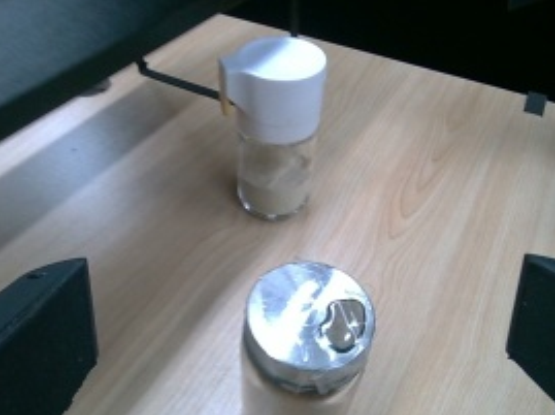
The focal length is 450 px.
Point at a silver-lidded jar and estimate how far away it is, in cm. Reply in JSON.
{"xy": [310, 312], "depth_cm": 24.7}
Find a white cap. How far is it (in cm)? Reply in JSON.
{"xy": [273, 73], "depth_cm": 36.7}
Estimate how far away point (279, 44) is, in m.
0.403
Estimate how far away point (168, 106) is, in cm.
63.4
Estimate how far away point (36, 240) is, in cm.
45.2
